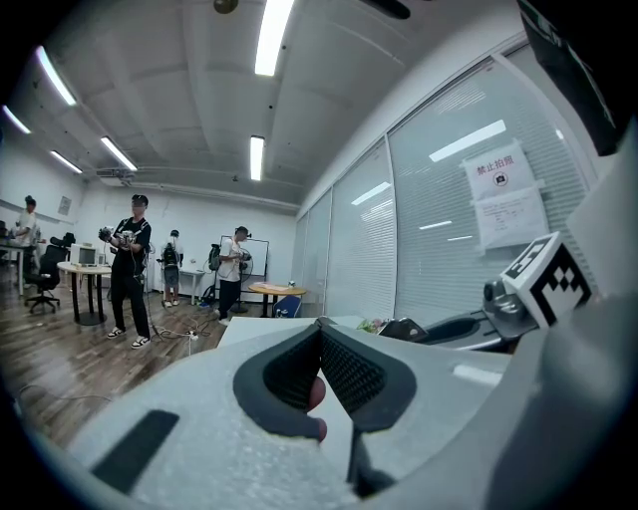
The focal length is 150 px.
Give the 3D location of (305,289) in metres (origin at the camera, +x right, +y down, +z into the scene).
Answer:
(-0.263, 0.679, 2.725)

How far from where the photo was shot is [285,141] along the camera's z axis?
2.72 meters

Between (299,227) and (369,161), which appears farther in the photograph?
(299,227)

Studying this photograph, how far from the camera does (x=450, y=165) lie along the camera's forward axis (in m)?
0.64

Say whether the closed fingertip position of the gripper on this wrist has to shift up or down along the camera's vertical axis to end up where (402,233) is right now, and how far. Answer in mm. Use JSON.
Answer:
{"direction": "up", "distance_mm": 187}

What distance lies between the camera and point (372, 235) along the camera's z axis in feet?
4.14

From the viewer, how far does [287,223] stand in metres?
4.26

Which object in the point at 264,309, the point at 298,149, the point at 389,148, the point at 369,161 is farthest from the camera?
the point at 298,149

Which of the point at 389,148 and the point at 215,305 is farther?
the point at 215,305

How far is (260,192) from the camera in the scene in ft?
12.65

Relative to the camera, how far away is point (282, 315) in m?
1.44

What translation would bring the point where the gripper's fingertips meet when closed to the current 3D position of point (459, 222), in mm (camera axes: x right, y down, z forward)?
(720, -211, 505)

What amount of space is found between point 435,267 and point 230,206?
4.52 m

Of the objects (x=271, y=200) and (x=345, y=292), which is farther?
(x=271, y=200)

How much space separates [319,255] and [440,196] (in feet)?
5.89

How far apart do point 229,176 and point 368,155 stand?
12.581 ft

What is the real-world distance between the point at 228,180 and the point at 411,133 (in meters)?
4.29

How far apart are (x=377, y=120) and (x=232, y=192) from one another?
3.51 m

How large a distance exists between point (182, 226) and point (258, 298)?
283.8cm

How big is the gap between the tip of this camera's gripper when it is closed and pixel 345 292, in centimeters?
149.5

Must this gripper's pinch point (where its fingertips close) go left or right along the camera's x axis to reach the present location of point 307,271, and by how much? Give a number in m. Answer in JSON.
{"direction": "left", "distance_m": 0.236}

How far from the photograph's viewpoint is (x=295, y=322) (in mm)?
979

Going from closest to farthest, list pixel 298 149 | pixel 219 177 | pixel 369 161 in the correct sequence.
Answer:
pixel 369 161
pixel 298 149
pixel 219 177

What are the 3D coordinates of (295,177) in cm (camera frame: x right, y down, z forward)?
(-67.4, -209.0, 391.6)

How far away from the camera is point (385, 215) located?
1137mm

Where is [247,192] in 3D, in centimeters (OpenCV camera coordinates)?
(-196.4, -163.8, 372.5)

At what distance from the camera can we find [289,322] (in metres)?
0.96
